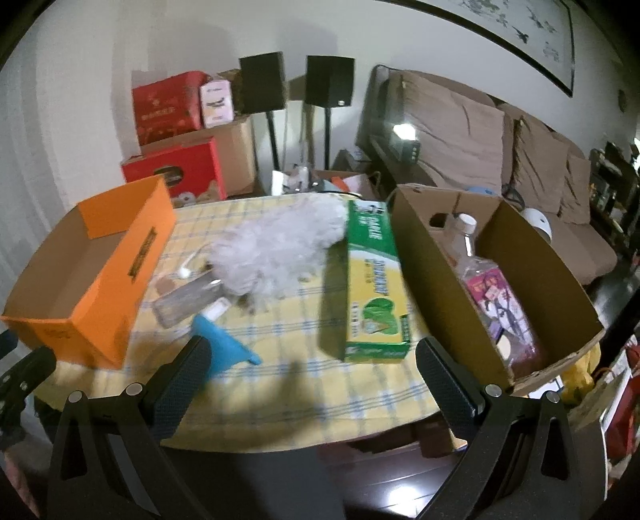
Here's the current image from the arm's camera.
the spot at <224, 454> depth estimate (millimetres)	152
depth at the spot at <318, 225> (millimetres)	273
Euclidean distance the spot at <347, 381> to the spot at <497, 362> (millimetres)	134
depth at the spot at <204, 293> (millimetres)	235
farther from lens, the spot at <497, 362> or the spot at <182, 357>	spot at <497, 362>
the spot at <347, 381> depth (from camera) (millimetres)	201
